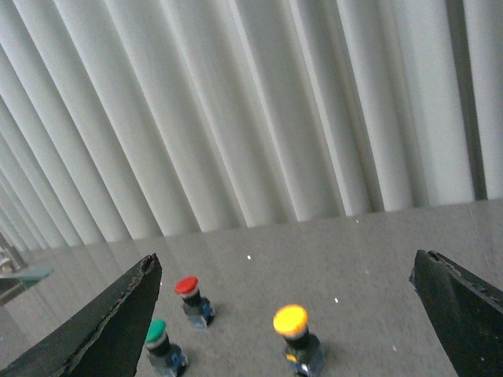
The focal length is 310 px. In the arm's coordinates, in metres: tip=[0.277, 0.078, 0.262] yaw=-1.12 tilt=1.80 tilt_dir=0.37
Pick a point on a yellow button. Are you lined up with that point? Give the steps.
Yellow button: at (291, 318)
Where the gripper would land if it went straight down: below the picture
Error right in the picture ≈ -0.027 m
Error up in the picture ≈ 0.191 m
Picture right, in the arm's axes = (cos(yaw), sin(yaw)) = (cos(-1.12), sin(-1.12)) = (0.436, -0.900)
Picture up, in the arm's axes = (-sin(yaw), cos(yaw)) = (0.900, 0.436)
Move = error right × picture right + error up × picture up = -0.027 × (0.436, -0.900) + 0.191 × (0.900, 0.436) = (0.160, 0.108) m
Goal = tip + move = (0.277, 0.078) + (0.160, 0.108) = (0.437, 0.186) m
Distance to move = √(0.160² + 0.108²) = 0.193 m
Lined up (within 0.02 m)? 0.193 ≥ 0.02, so no
